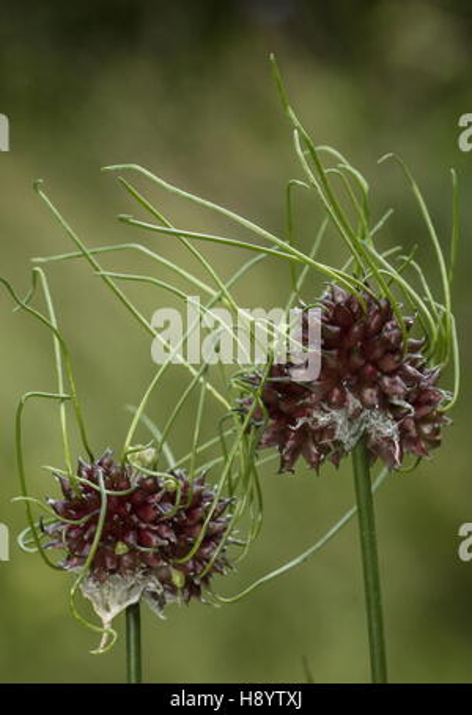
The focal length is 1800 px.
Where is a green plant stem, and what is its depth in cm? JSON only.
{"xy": [368, 561], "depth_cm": 27.8}
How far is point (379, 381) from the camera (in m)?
0.28
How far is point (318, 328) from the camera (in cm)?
28.5
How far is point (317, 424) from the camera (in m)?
0.28
